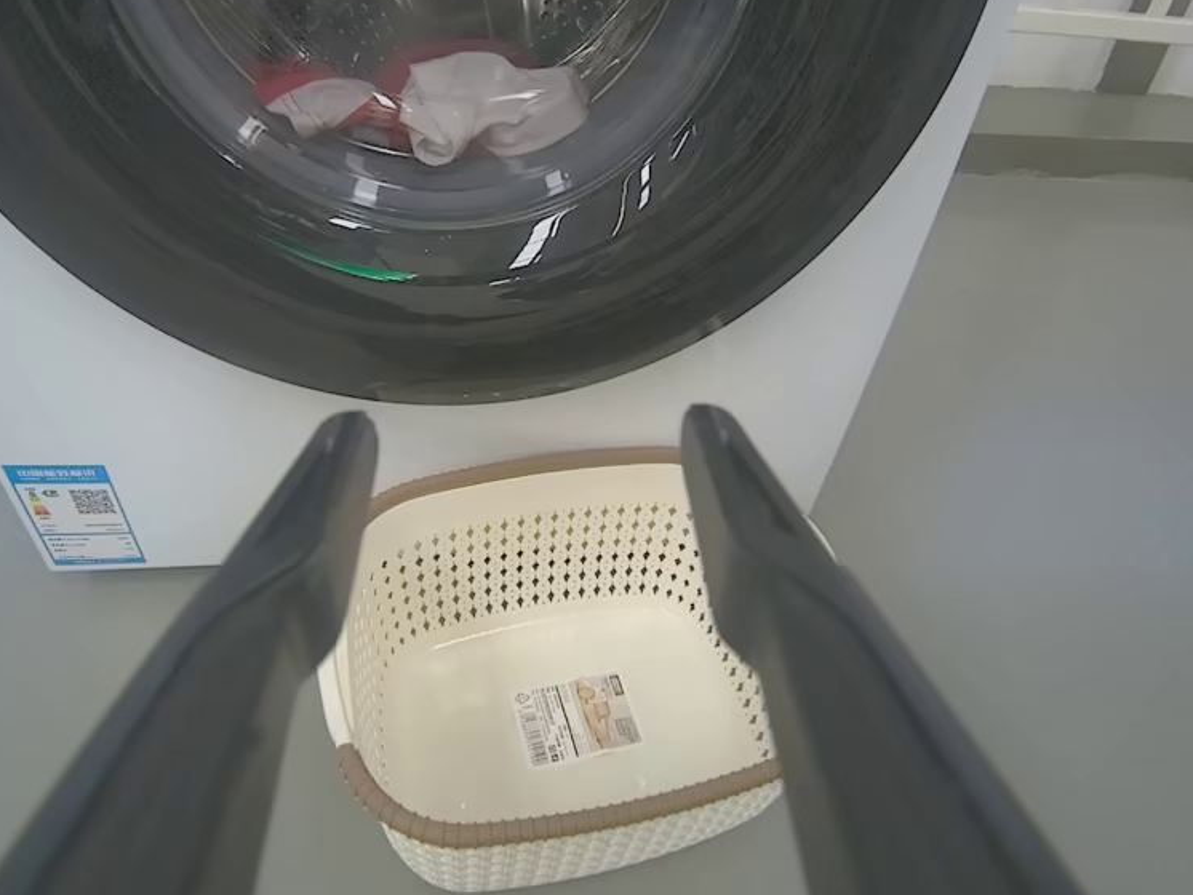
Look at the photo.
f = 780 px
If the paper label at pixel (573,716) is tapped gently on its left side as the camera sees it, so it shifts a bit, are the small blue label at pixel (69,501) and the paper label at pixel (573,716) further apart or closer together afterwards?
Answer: further apart
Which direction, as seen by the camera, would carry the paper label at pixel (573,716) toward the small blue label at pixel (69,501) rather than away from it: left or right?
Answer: left
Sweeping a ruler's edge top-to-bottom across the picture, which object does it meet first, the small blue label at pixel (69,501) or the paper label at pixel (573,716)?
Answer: the small blue label
